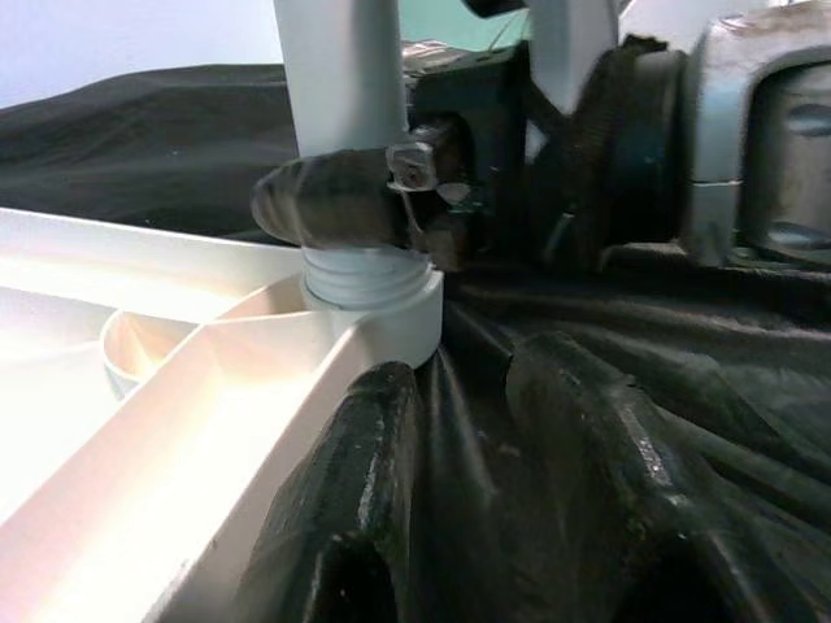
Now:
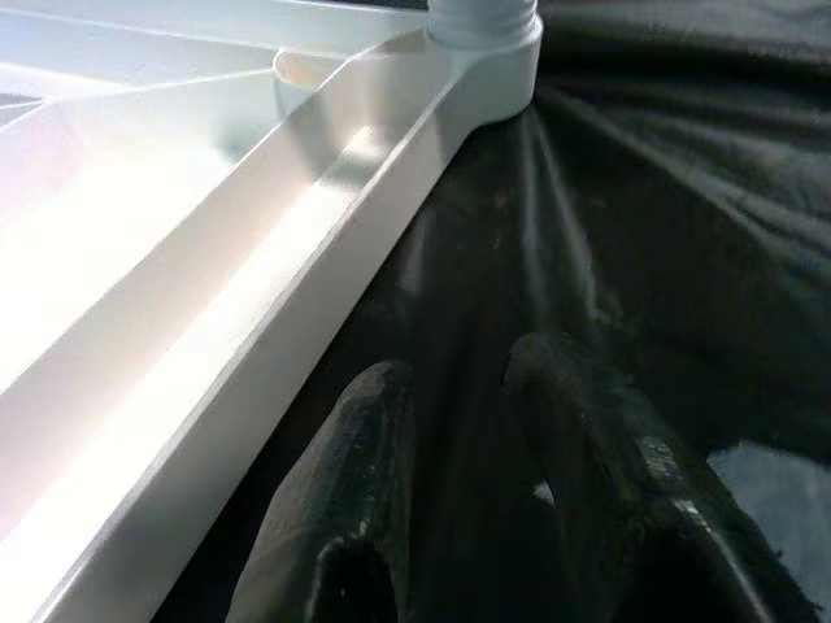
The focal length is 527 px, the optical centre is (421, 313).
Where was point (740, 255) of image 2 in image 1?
hidden
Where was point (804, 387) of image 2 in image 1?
out of view
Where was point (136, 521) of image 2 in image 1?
out of view
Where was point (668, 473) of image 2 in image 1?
on the gripper
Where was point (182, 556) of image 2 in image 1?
out of view
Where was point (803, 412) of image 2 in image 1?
out of view
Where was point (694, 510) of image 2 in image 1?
on the gripper
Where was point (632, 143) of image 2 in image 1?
hidden
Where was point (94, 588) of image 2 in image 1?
out of view
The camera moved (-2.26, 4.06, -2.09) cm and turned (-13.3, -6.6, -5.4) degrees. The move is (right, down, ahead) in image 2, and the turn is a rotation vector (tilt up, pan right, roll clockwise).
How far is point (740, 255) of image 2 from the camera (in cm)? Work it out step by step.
Same point in image 1: hidden, so can't triangulate
Estimated depth ~ 16.5 cm
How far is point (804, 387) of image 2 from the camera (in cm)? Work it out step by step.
Same point in image 1: out of view, so can't triangulate
Estimated depth ~ 13.5 cm
